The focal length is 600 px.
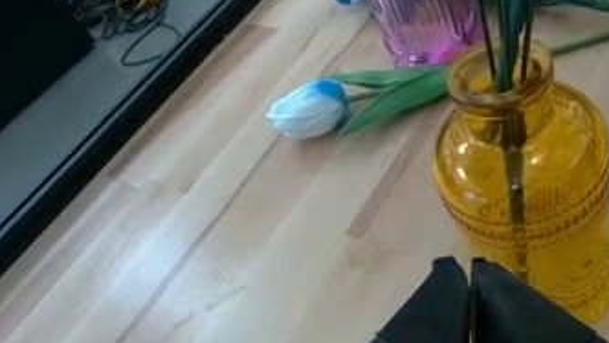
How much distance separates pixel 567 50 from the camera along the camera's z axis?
13.45 inches

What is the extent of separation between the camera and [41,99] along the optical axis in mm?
2691

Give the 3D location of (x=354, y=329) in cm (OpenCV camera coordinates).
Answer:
(2.5, 7.7, 28.9)

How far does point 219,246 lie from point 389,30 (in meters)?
0.170

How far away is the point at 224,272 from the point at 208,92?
181 mm

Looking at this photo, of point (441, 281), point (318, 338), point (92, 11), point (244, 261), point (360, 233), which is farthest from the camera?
point (92, 11)

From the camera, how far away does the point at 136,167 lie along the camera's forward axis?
0.463m

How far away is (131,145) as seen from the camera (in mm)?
485

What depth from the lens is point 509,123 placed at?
0.181m

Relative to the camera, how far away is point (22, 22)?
2615 mm

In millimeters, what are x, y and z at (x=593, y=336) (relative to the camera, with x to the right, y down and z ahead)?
(36, 21, 69)

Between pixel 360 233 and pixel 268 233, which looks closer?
pixel 360 233

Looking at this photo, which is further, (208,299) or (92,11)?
(92,11)

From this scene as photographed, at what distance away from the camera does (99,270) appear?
0.407 meters

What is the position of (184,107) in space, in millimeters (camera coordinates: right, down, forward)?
(-90, -50, 489)

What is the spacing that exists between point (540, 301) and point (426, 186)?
0.247 metres

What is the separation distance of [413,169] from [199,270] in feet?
0.458

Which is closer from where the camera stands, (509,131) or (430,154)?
(509,131)

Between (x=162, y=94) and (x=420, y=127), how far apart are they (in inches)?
9.34

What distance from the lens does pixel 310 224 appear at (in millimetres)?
347

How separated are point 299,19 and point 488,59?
336 mm

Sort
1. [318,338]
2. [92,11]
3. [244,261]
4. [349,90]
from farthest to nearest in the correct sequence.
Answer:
1. [92,11]
2. [349,90]
3. [244,261]
4. [318,338]

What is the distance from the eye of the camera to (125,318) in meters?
0.367
